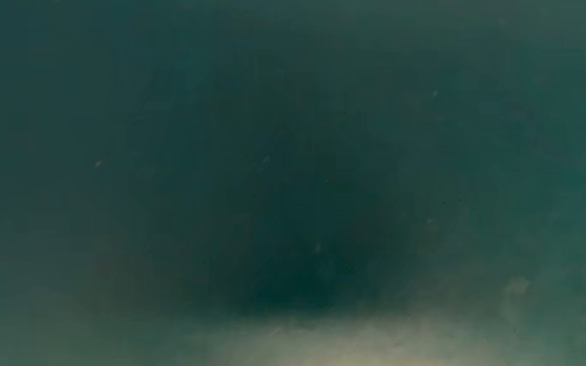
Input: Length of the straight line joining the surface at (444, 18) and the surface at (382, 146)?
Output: 0.049 m
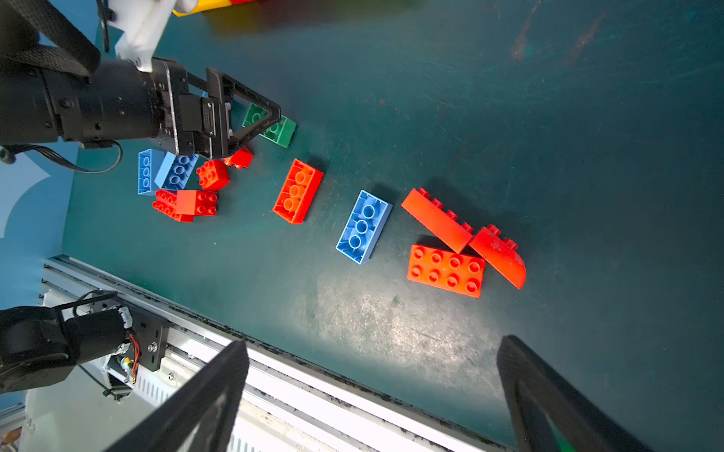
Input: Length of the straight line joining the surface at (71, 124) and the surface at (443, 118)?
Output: 0.293 m
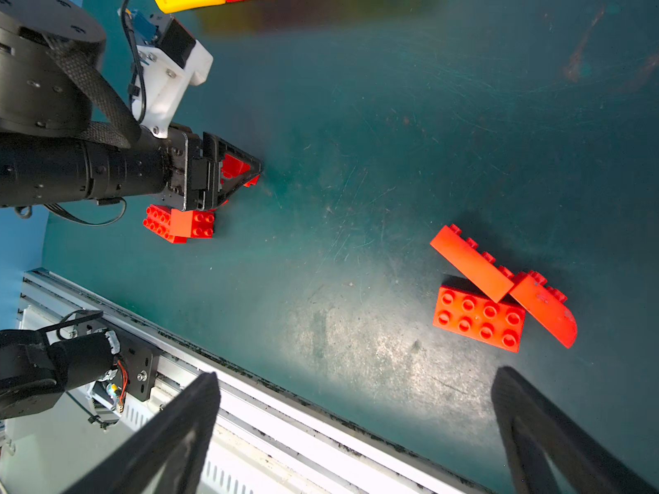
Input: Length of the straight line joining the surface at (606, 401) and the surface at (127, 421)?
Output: 0.551 m
